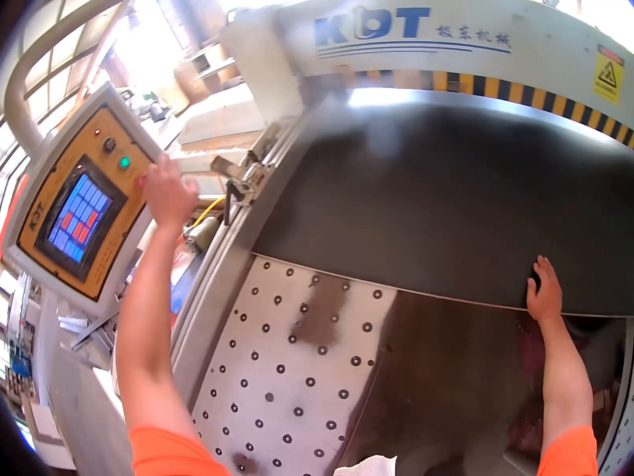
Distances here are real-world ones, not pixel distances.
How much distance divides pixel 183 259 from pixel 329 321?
2.028 ft

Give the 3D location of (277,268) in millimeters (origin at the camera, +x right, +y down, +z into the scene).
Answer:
(-104, 80, 637)

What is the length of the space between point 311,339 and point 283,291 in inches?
5.67

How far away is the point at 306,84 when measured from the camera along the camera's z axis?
824 millimetres

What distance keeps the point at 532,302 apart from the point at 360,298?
1.307 ft

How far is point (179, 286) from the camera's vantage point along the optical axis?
28.37 inches

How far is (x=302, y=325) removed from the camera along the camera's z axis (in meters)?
0.53

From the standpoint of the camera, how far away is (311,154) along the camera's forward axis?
0.82 m

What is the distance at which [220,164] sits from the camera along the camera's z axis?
65.8 centimetres

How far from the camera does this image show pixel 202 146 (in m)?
1.27

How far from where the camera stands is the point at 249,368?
20.18 inches

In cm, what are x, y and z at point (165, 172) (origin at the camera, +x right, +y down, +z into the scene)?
(-26.3, -11.0, 35.0)

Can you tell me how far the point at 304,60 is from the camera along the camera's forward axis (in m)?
0.71

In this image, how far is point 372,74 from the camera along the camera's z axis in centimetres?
74.9

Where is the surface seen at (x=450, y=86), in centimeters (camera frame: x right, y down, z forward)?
(48.2, -55.7, 66.3)

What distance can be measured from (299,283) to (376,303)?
0.637 feet
